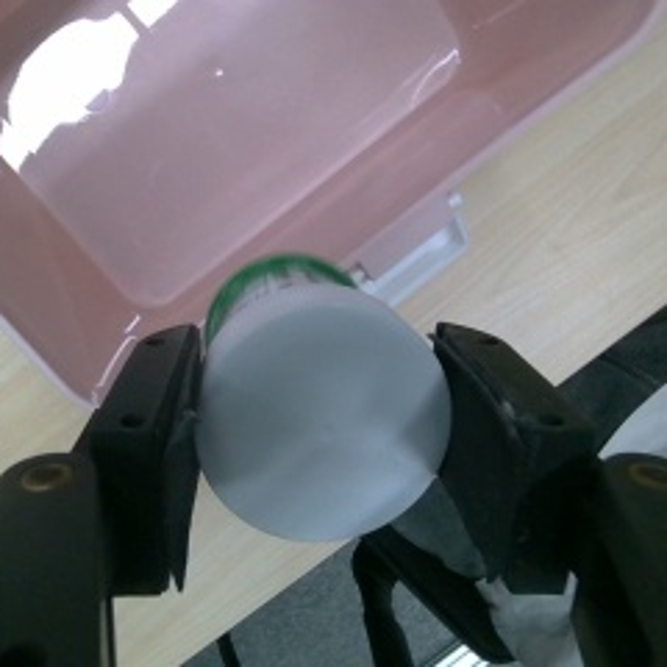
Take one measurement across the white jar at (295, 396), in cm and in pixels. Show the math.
True size ≈ 3.8 cm
Edges: (201, 389), (451, 410)
Apparent size = √((451 - 201)² + (410 - 389)²) = 251 px
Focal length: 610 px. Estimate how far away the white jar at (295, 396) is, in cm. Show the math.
Distance = focal length × true size / apparent size = 610 × 3.8 / 251 = 9.2 cm
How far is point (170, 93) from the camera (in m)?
0.278
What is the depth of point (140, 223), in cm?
29.2
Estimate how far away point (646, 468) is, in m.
0.070
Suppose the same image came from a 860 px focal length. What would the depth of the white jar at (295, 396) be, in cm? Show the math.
Distance = focal length × true size / apparent size = 860 × 3.8 / 251 = 13.0 cm
